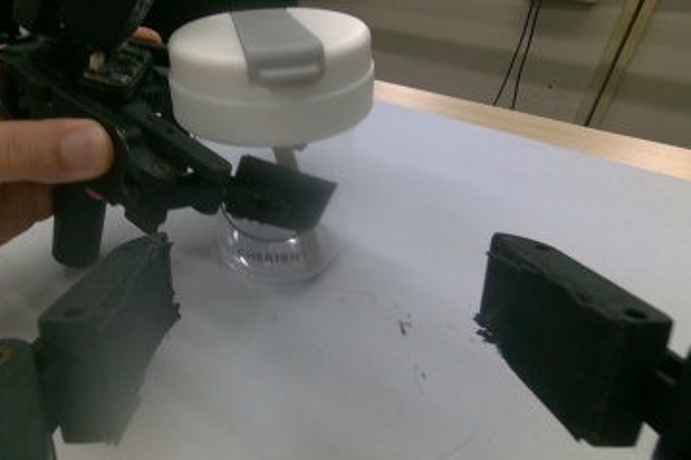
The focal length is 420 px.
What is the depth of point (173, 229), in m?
0.253
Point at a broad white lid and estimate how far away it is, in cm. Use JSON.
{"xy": [271, 66], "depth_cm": 13.3}
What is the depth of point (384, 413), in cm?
15.9
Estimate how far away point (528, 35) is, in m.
1.204
